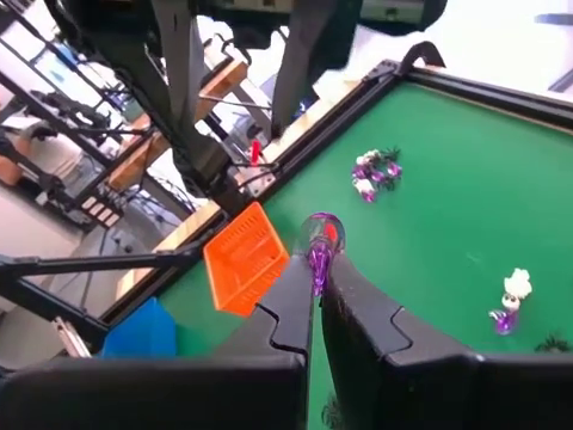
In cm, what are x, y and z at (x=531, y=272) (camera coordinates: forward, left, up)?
(33.0, -20.9, -4.9)

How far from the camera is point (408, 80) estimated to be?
658 millimetres

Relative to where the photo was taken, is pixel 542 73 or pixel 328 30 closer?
pixel 328 30

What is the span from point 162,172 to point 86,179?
1.708ft

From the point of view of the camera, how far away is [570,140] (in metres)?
0.387

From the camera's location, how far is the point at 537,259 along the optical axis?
333 millimetres

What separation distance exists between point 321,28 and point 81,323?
2.422 feet

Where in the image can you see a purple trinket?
[324, 234]

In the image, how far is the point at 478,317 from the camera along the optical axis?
1.100ft

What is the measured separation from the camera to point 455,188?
44.3 cm

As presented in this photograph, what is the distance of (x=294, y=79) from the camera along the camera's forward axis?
157 millimetres

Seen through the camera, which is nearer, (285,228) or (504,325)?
(504,325)

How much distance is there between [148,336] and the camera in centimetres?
60.9

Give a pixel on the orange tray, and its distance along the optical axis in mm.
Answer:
[242, 265], 605 mm

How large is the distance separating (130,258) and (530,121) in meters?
0.635

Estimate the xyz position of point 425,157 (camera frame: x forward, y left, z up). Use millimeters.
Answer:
(508, -182, 76)

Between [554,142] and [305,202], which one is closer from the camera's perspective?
[554,142]

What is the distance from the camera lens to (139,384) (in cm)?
3.4

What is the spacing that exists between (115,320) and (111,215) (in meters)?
1.303
